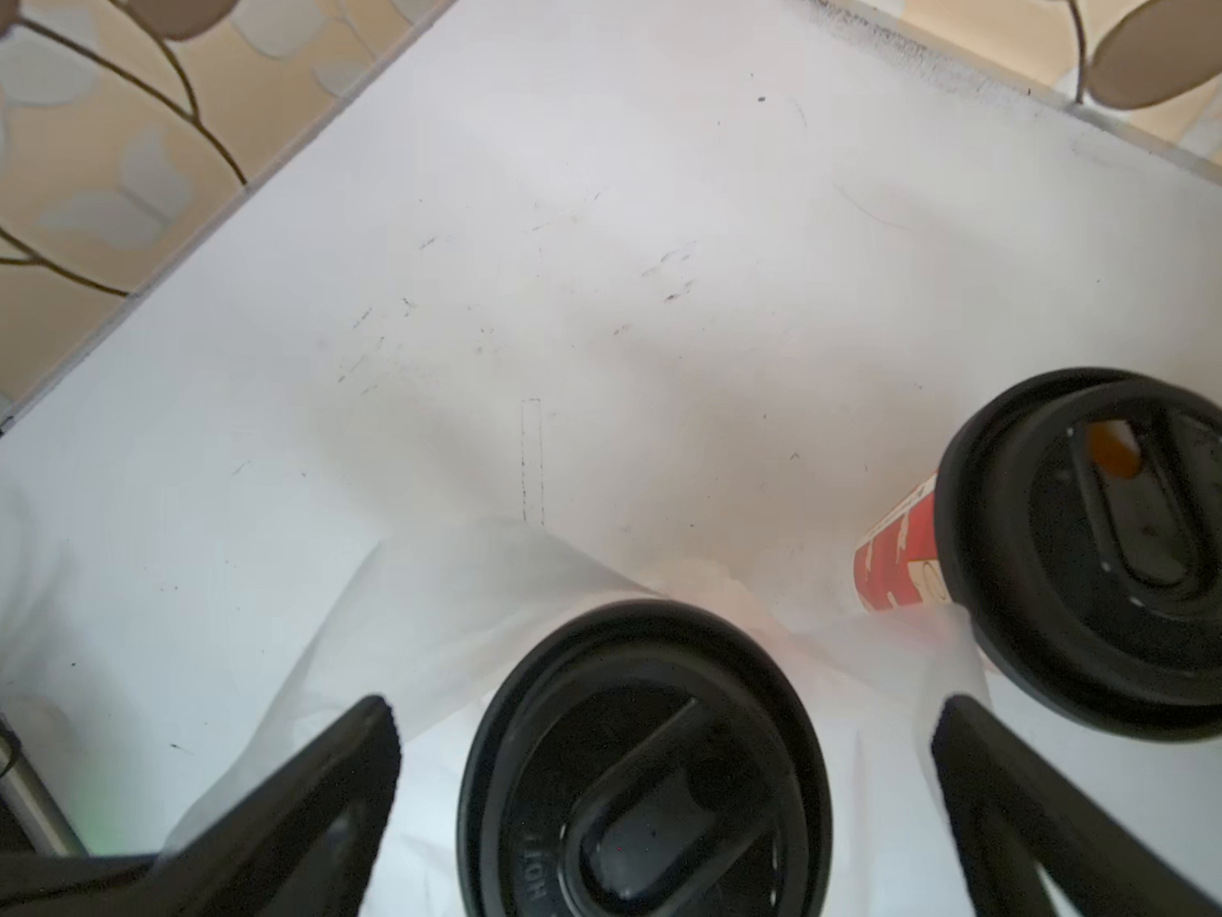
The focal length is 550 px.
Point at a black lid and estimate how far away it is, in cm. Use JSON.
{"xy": [1130, 552], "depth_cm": 13.5}
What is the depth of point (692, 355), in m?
0.353
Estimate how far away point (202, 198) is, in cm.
46.5
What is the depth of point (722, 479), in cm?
32.7
